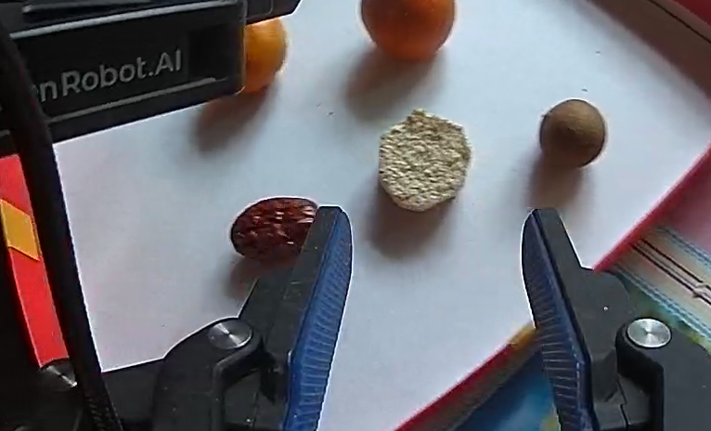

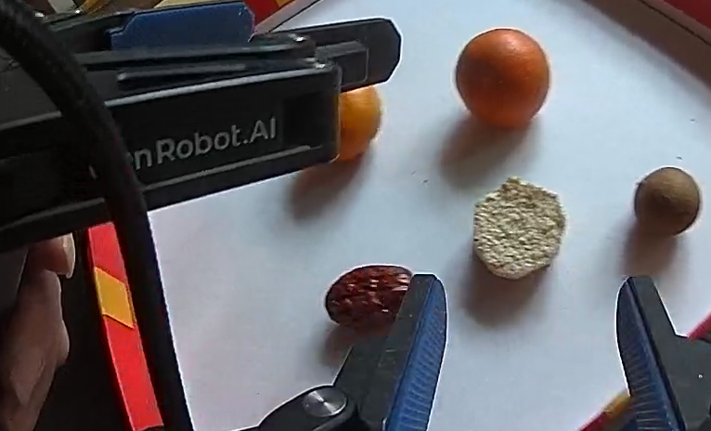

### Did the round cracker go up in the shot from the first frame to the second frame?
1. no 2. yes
1.

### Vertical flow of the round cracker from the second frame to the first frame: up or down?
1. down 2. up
2.

